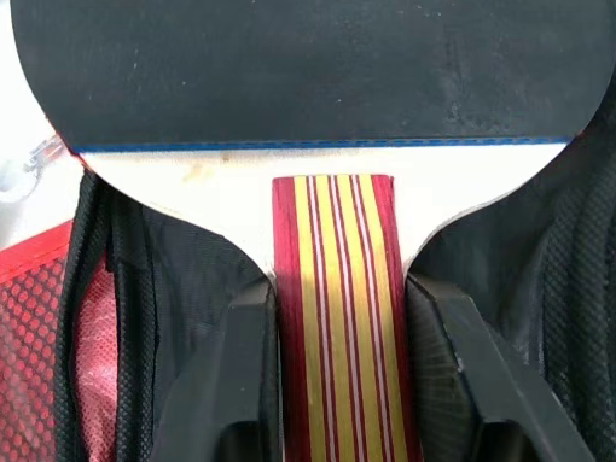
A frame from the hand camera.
the camera and the table tennis paddle near [309, 46] more than 8 cm apart?
1. No 2. Yes
2.
pixel [109, 270] further than 20 cm from cam
1. Yes 2. No
2.
Depth of pixel [583, 328] from the viewer?
1. 7.6 cm 2. 11.1 cm
2.
Could you work out the distance between pixel [408, 87] and pixel [611, 228]?
1. 6.3 cm 2. 3.9 cm 3. 16.3 cm 4. 10.1 cm
1.
